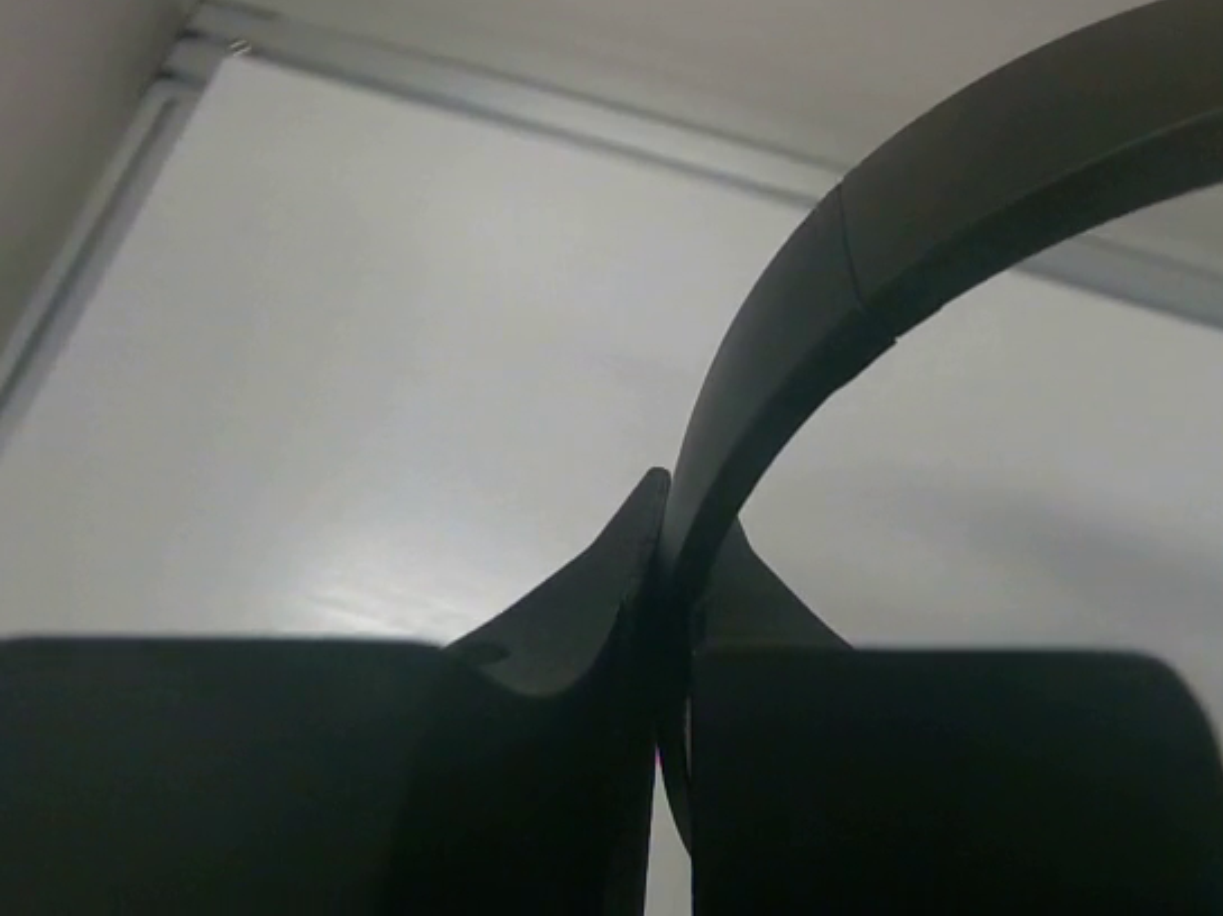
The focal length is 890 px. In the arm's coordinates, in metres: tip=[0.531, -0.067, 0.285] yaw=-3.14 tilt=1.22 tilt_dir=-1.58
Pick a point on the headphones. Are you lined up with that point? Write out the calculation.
Headphones: at (1199, 88)
Going straight down, the gripper lands at: (682, 486)
Gap right in the picture ~ 0.038 m
Gap up in the picture ~ 0.010 m
Picture right, in the arm's axes = (cos(yaw), sin(yaw)) = (cos(-3.14), sin(-3.14)) = (-1.000, -0.002)
Picture up, in the arm's axes = (-sin(yaw), cos(yaw)) = (0.002, -1.000)
Move = gap right * picture right + gap up * picture up = 0.038 * (-1.000, -0.002) + 0.010 * (0.002, -1.000) = (-0.038, -0.010) m
New position = tip + move = (0.531, -0.067) + (-0.038, -0.010) = (0.493, -0.077) m
Distance to move = sqrt((-0.038)**2 + (-0.010)**2) = 0.039 m
Lined up (within 0.02 m)? 0.039 >= 0.02, so no
